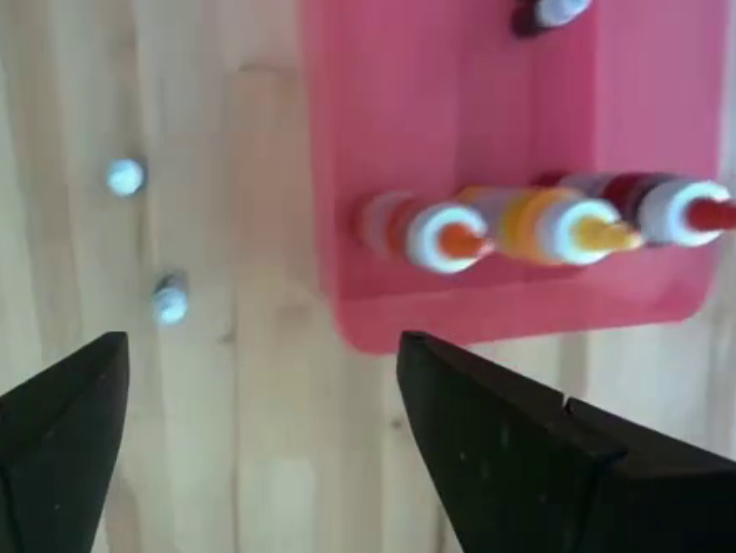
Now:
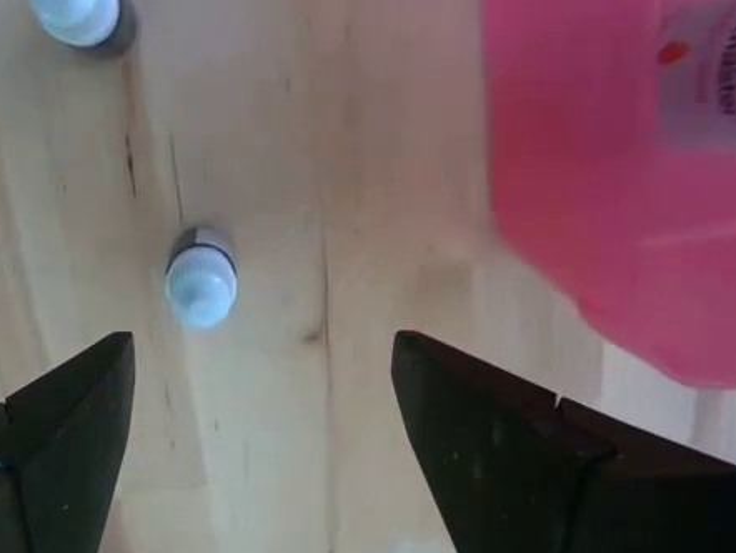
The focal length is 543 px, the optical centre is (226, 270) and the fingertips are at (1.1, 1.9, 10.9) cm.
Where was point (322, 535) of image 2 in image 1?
[229, 455]
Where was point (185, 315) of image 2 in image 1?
[160, 316]
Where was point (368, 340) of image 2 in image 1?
[257, 344]
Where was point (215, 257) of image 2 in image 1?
[178, 292]
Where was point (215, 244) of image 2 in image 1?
[178, 286]
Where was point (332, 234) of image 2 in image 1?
[239, 285]
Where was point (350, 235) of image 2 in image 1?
[248, 286]
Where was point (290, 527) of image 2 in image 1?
[212, 449]
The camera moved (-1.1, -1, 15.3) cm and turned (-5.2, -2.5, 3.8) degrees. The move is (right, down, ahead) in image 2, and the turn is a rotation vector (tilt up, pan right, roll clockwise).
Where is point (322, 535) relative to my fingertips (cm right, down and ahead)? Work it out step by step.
Match in image 1: (229, 455)
Lens distortion: small
Without the rotation = (229, 455) rotated by (5.2, 2.5, -3.8) degrees = (263, 400)
Parallax in y = 400 − 535 = -135 px
Pixels from centre = 400 − 270 = 130 px
Depth = (focal length × move down − pixels from centre × move ahead) / parallax = (543 × (-1) − 130 × 15.3) / (-135) = (-543 − 1989) / (-135) = -2532 / (-135) = 18.8 cm
Right of the camera = (x − centre x) × depth / focal length = (322 − 226) × 18.8 / 543 = 3.3 cm
Down from the camera = (y − centre y) × depth / focal length = (535 − 270) × 18.8 / 543 = 9.2 cm
Offset = (right, down, depth) − fingertips = (3.3, 9.2, 18.8) − (1.1, 1.9, 10.9) = (2.2, 7.3, 7.9) cm
Between the fingers? no
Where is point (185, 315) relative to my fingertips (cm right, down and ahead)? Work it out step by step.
Match in image 1: (160, 316)
Lens distortion: small
Without the rotation = (160, 316) rotated by (5.2, 2.5, -3.8) degrees = (186, 270)
Parallax in y = 270 − 315 = -45 px
Pixels from centre = 270 − 270 = 0 px
Depth = (focal length × move down − pixels from centre × move ahead) / parallax = (543 × (-1) − 0 × 15.3) / (-45) = (-543 − 0) / (-45) = -543 / (-45) = 12.1 cm
Right of the camera = (x − centre x) × depth / focal length = (185 − 226) × 12.1 / 543 = -0.9 cm
Down from the camera = (y − centre y) × depth / focal length = (315 − 270) × 12.1 / 543 = 1.0 cm
Offset = (right, down, depth) − fingertips = (-0.9, 1.0, 12.1) − (1.1, 1.9, 10.9) = (-2.0, -0.9, 1.2) cm
Between the fingers? maybe
